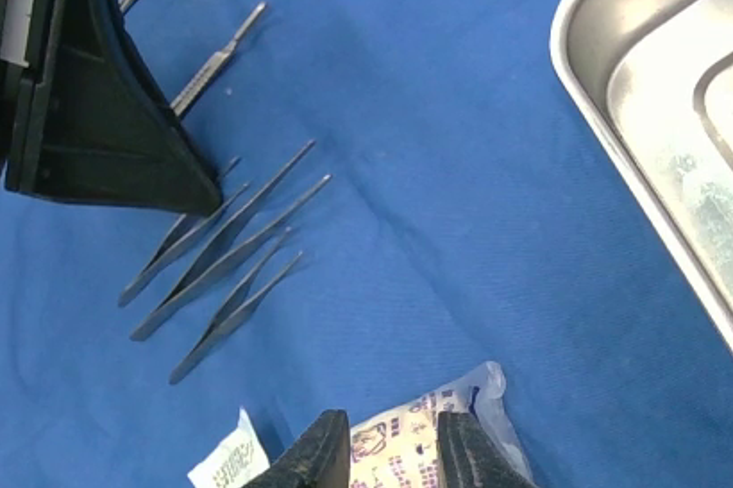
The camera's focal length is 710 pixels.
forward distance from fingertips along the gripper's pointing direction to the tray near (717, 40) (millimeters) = 154
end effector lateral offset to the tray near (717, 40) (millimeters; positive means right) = 112
